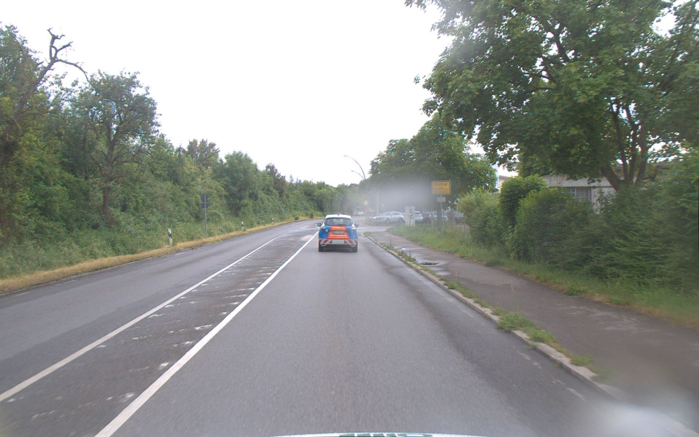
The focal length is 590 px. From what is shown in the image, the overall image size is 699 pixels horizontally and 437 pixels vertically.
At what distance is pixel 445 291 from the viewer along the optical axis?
12.3 meters

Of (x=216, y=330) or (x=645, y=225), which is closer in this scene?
(x=216, y=330)

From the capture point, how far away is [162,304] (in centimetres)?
1051

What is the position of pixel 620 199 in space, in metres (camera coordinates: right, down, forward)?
(5.78, -0.32, 12.80)

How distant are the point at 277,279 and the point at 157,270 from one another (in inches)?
238

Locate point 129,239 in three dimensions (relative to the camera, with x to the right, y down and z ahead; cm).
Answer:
(-1048, 106, 2732)

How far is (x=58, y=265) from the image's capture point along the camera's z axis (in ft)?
64.2

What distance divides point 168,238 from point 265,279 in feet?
74.2

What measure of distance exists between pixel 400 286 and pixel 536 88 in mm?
7157

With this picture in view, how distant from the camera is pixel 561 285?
12.1m

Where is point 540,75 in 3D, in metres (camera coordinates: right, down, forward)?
(5.01, -3.60, 15.88)

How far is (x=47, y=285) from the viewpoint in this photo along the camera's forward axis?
14.5m

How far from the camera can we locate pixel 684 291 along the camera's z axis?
10.1m

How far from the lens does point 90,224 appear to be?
2702 centimetres

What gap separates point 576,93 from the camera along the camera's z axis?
11.7 meters

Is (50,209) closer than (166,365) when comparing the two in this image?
No

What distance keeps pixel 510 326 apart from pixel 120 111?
75.1 ft

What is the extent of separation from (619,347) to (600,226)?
7149 mm

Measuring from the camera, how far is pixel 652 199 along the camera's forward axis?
39.5 ft

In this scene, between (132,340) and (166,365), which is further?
(132,340)

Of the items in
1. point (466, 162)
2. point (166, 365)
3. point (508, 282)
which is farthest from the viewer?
point (466, 162)

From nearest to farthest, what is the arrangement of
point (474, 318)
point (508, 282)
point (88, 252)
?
point (474, 318) < point (508, 282) < point (88, 252)

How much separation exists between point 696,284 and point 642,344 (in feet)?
13.1
